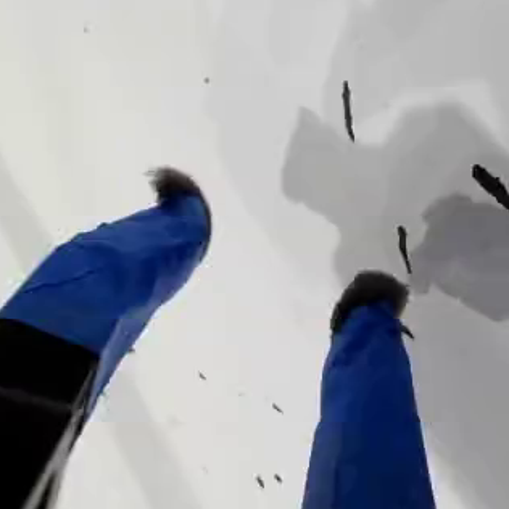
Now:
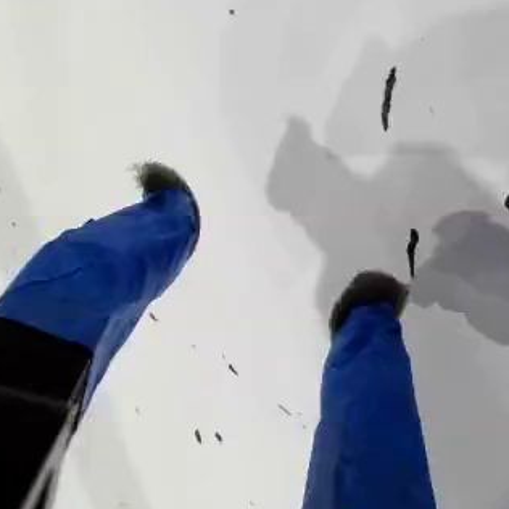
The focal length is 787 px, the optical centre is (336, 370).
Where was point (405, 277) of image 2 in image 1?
[403, 276]
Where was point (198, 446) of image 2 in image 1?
[262, 492]
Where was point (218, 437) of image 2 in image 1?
[277, 478]
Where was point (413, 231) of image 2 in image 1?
[400, 227]
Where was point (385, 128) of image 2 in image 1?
[354, 136]
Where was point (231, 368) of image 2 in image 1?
[275, 407]
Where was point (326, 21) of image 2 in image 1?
[282, 53]
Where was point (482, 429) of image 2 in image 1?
out of view
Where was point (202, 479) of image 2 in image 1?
out of view
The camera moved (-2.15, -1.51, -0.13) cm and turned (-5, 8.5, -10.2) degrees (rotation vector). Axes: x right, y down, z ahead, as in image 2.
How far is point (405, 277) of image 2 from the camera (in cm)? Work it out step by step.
Match in image 1: (403, 276)
Lens distortion: small
Without the rotation = (403, 276) rotated by (5, -8.5, 10.2) degrees = (309, 209)
Shift in x = 309 - 405 = -96 px
Pixels from centre = 309 - 336 = -27 px
Depth = (focal length * move right - pixels from centre * move ahead) / shift = (787 * (-2.15) - (-27) * (-0.13)) / (-96) = (-1692.05 - 3.51) / (-96) = -1695.56 / (-96) = 17.7 cm
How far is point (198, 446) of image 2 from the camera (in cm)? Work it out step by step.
Match in image 1: (262, 492)
Lens distortion: small
Without the rotation = (262, 492) rotated by (5, -8.5, 10.2) degrees = (128, 399)
Shift in x = 128 - 198 = -70 px
Pixels from centre = 128 - 336 = -208 px
Depth = (focal length * move right - pixels from centre * move ahead) / shift = (787 * (-2.15) - (-208) * (-0.13)) / (-70) = (-1692.05 - 27.04) / (-70) = -1719.09 / (-70) = 24.6 cm
